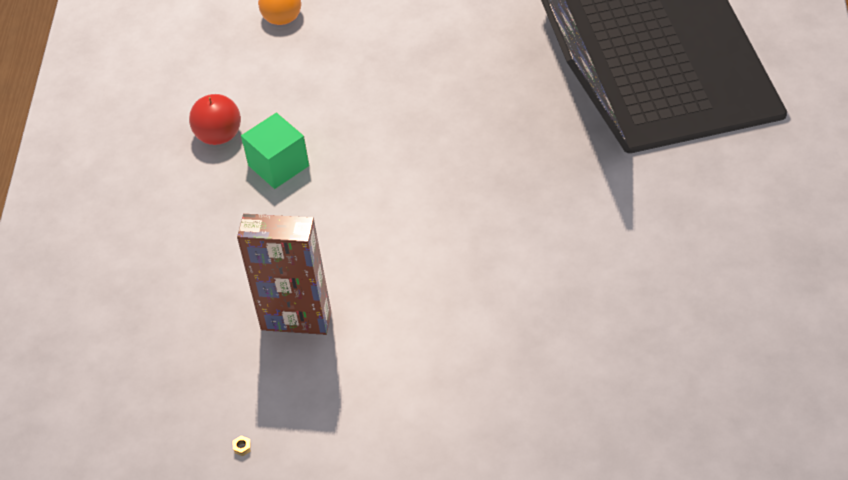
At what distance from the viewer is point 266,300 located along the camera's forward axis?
73.94 inches

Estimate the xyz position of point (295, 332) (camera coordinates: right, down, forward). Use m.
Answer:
(-0.161, 0.116, 1.925)

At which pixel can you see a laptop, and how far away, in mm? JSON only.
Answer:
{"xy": [665, 68], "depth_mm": 2156}

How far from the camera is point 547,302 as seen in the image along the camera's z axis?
193.0 centimetres

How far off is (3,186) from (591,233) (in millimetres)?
1735

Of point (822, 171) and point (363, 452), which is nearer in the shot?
point (363, 452)

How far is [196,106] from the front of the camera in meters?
2.101

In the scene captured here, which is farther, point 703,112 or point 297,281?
point 703,112

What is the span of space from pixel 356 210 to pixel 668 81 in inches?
18.77

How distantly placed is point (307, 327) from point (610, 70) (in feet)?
1.938

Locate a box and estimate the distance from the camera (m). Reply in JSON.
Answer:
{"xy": [285, 273], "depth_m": 1.829}

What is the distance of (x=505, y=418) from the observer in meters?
1.828

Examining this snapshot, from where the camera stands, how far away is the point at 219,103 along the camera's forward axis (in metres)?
2.097

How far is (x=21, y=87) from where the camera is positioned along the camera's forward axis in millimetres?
3498

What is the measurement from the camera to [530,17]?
2.256 m

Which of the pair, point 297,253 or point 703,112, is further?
point 703,112

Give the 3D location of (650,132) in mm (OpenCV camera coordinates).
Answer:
(307, -146, 2082)

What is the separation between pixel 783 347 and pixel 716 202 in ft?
0.785

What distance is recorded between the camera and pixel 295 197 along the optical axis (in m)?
2.067
